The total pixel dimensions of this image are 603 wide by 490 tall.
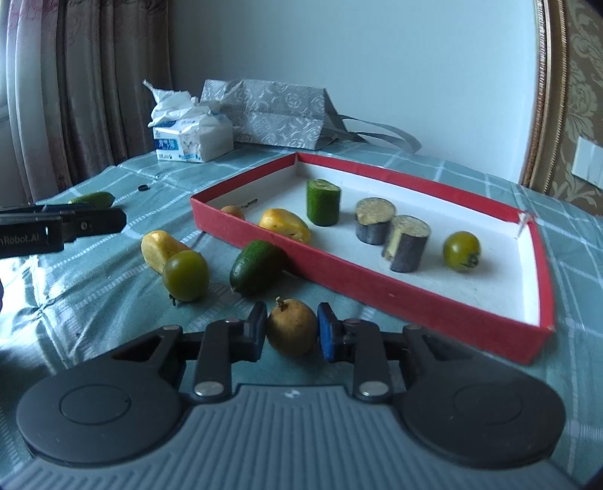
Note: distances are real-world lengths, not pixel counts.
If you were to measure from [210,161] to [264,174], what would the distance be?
17.9cm

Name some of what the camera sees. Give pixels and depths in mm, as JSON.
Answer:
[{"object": "green tomato", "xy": [461, 245], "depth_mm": 197}, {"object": "dark green fruit", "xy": [256, 267], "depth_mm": 191}, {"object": "small brown fruit", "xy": [292, 329], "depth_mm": 121}, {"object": "yellow fruit", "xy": [162, 248], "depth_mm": 197}]

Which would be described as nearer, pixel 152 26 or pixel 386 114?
pixel 386 114

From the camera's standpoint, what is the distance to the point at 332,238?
25.5 cm

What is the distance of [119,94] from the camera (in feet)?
2.52

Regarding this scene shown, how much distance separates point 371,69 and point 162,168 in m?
0.57

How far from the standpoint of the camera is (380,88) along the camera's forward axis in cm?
62.9

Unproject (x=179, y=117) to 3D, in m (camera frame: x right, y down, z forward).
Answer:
(-0.203, -0.224, 0.449)

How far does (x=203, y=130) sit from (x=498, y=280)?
462 mm

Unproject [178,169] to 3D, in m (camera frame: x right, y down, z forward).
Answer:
(-0.188, -0.118, 0.435)

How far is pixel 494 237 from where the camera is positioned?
248 mm

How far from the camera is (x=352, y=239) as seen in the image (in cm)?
25.3

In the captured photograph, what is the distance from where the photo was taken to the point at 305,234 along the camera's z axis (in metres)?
0.23

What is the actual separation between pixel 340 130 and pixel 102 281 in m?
0.51

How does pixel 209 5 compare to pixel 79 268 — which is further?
pixel 209 5

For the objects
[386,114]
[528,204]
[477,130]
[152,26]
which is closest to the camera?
[528,204]

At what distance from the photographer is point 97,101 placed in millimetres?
667

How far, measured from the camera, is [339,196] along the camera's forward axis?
0.27 metres
